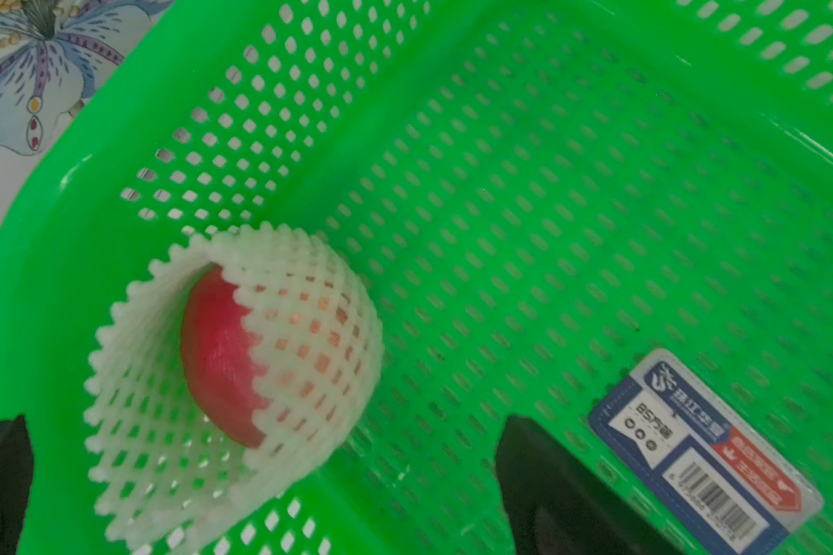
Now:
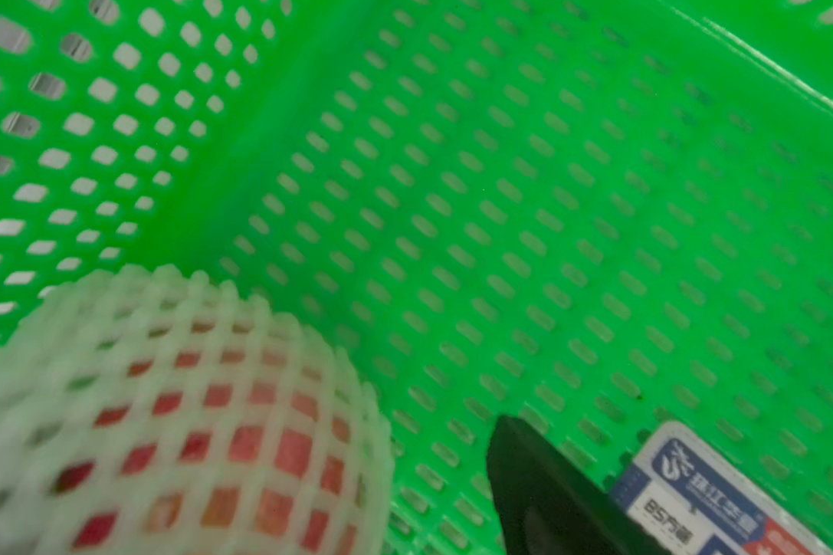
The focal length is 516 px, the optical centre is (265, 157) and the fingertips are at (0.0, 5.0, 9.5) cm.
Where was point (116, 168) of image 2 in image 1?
[274, 141]
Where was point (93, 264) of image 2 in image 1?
[248, 205]
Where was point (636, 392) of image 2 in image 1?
[635, 325]
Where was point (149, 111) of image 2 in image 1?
[298, 108]
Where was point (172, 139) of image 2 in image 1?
[306, 129]
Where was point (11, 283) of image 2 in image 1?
[210, 199]
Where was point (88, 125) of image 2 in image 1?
[268, 109]
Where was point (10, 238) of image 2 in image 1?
[218, 168]
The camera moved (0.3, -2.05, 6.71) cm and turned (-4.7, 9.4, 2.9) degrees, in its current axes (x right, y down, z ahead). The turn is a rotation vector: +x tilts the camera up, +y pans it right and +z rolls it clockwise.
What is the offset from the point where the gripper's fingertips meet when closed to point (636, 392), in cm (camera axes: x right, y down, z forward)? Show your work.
In image 1: (635, 325)
Lens distortion: small
Corrected for the turn = (635, 325) rotated by (4.7, -9.4, -2.9) degrees = (519, 251)
Disparity in y = 251 - 392 = -141 px
Pixels from centre = 251 - 157 = 94 px
Depth = (focal length * move down - pixels from centre * move ahead) / disparity = (516 * (-2.05) - 94 * 6.71) / (-141) = (-1057.8 - 630.74) / (-141) = -1688.54 / (-141) = 12.0 cm
Right of the camera: about 8.7 cm
Down from the camera: about 5.1 cm
From the fingertips = (right, down, depth) - fingertips = (8.7, 5.1, 12.0) - (0.0, 5.0, 9.5) = (8.7, 0.1, 2.5) cm
Between the fingers? no
